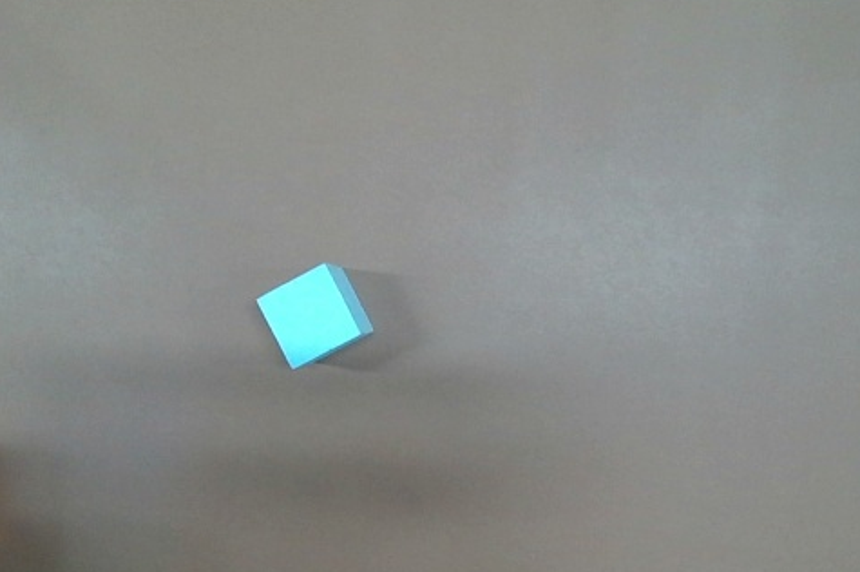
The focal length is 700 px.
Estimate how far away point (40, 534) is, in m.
0.62
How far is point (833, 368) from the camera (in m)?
0.56
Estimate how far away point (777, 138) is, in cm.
54.1
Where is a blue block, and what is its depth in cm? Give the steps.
Position in the image: (312, 314)
Endpoints: (295, 277), (333, 349)
Apparent size = sqrt((333 - 295)^2 + (349 - 277)^2) = 81 px
Actual size: about 6.0 cm
Distance from the camera = focal length * actual size / apparent size = 700 * 6.0 / 81 = 51.9 cm
